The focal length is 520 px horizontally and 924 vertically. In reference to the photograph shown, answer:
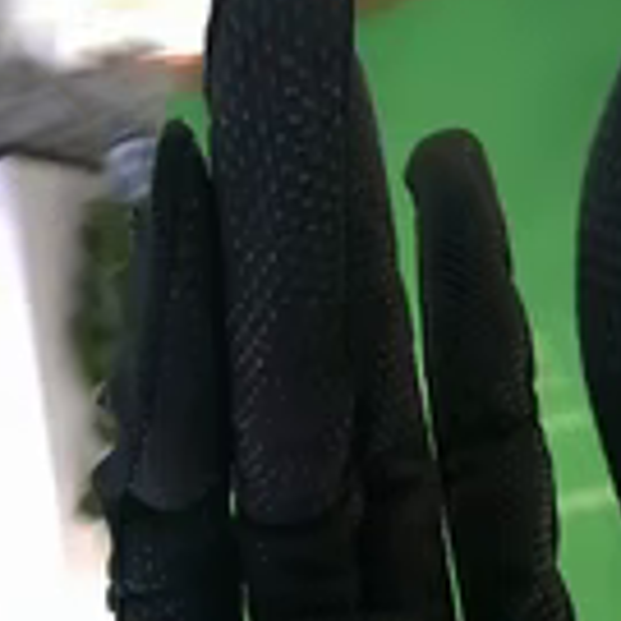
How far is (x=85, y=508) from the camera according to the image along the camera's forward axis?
9.672 feet

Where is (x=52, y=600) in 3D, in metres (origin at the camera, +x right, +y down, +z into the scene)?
(-1.365, 0.873, 2.826)

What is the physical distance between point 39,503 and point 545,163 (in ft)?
8.910

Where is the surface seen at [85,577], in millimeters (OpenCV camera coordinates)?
(-1229, 828, 2904)

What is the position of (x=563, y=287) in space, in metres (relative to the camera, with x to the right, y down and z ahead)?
(0.551, -0.029, 1.090)

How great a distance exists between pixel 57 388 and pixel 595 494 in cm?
267.9

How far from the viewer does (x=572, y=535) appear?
1112 mm

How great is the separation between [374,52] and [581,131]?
45.7 centimetres

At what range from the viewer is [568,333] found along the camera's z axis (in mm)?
1093

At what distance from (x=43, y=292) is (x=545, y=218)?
2.627 m

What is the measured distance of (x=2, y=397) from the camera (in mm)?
2877

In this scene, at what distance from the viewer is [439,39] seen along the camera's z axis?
115.0 centimetres

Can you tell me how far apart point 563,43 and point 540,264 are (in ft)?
0.859

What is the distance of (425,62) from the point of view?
1.162m

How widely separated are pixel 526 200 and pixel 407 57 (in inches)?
12.59

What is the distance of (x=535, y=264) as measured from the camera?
110.9 centimetres

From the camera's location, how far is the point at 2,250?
2866 mm

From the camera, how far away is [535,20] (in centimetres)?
108.3
